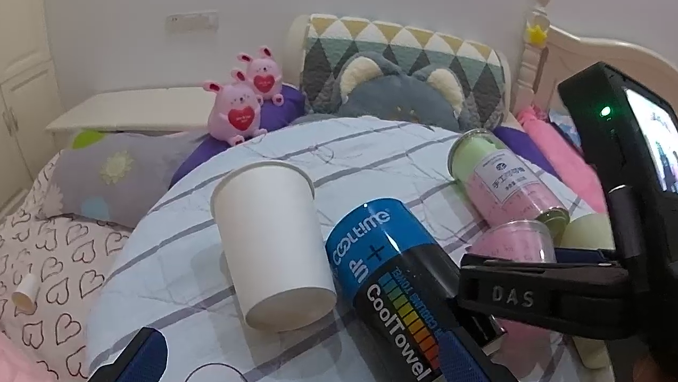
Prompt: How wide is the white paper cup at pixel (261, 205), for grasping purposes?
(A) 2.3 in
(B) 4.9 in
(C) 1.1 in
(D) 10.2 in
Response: A

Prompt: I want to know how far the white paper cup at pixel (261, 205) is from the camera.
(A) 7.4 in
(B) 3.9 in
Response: A

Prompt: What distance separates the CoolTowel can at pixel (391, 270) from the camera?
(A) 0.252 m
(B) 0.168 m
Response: B

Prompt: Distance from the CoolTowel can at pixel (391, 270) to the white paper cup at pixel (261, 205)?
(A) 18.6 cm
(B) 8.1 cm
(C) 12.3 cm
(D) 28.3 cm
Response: B

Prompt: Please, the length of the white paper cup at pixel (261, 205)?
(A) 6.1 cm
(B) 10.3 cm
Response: B

